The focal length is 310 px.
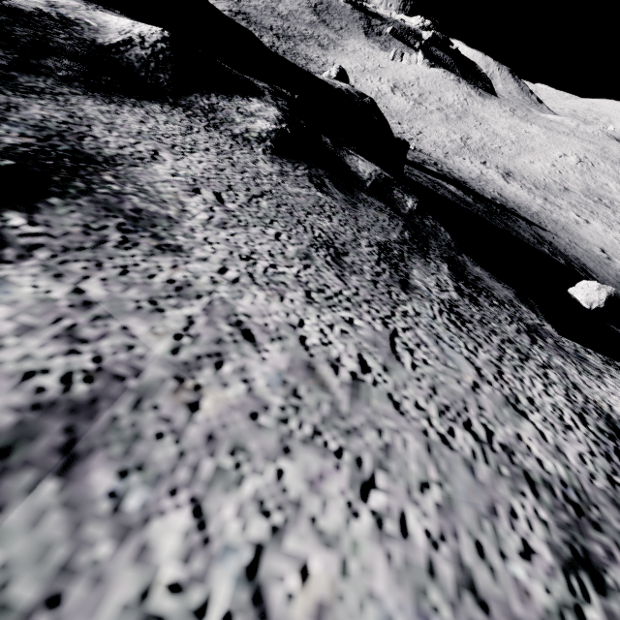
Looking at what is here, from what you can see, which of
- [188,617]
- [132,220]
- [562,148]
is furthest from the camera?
[562,148]

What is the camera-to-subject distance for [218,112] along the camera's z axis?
2373 millimetres

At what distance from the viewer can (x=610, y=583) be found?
24.8 inches

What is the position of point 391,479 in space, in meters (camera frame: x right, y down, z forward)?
(0.17, 0.36, 0.65)

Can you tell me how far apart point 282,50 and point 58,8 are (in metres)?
64.4

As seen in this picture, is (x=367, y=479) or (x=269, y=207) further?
(x=269, y=207)

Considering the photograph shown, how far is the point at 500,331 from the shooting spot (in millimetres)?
1439

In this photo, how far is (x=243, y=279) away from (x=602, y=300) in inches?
301

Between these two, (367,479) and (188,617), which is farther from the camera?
(367,479)

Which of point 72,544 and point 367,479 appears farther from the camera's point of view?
point 367,479

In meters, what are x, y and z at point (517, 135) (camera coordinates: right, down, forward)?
(32.05, -26.97, 47.81)

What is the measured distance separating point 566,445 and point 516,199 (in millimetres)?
31685

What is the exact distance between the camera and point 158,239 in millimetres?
1036

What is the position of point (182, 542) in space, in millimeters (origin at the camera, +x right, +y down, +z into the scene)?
(-189, 346, 460)

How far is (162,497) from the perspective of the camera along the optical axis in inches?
19.6

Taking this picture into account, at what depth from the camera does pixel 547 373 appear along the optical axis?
126 centimetres

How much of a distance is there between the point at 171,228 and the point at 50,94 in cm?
124

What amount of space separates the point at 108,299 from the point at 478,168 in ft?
136

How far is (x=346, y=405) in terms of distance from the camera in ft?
2.51

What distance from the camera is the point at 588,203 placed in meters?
32.2

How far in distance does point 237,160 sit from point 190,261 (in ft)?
3.84

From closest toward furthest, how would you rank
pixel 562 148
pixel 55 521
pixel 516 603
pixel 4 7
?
pixel 55 521 → pixel 516 603 → pixel 4 7 → pixel 562 148

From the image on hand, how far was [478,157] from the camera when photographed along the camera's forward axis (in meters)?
38.9
